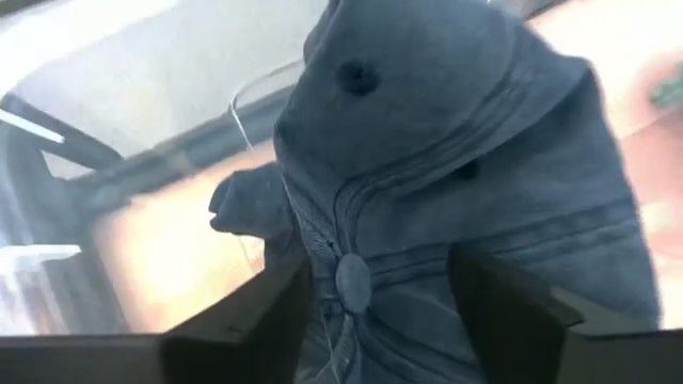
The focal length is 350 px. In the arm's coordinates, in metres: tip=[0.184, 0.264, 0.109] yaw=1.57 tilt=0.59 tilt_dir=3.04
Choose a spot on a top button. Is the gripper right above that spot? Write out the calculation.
Top button: pixel (354, 280)
Spot straight below the gripper: (376, 256)
Offset right in the picture ≈ -0.007 m
Offset up in the picture ≈ -0.008 m
Picture right, in the arm's axes = (cos(yaw), sin(yaw)) = (cos(1.57), sin(1.57)) = (0.001, 1.000)
Picture up, in the arm's axes = (-sin(yaw), cos(yaw)) = (-1.000, 0.001)
Move = offset right * picture right + offset up * picture up = -0.007 * (0.001, 1.000) + (-0.008) * (-1.000, 0.001) = (0.008, -0.007) m
New position = tip + move = (0.184, 0.264) + (0.008, -0.007) = (0.192, 0.257) m
Distance to move = sqrt(0.008^2 + (-0.007)^2) = 0.011 m
Lined up (within 0.02 m)? 0.011 < 0.02, so yes
